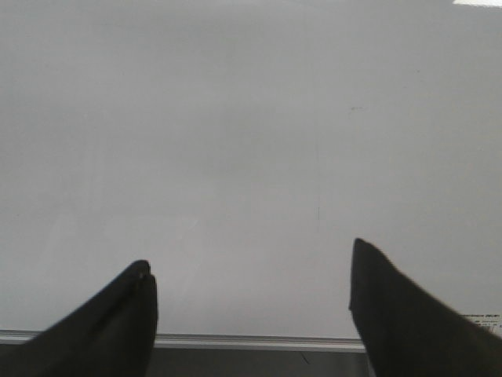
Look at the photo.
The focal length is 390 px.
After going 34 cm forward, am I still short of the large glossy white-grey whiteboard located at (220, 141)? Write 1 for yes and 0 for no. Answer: 0
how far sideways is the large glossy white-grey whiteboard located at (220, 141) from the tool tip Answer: 2.8 cm to the left.
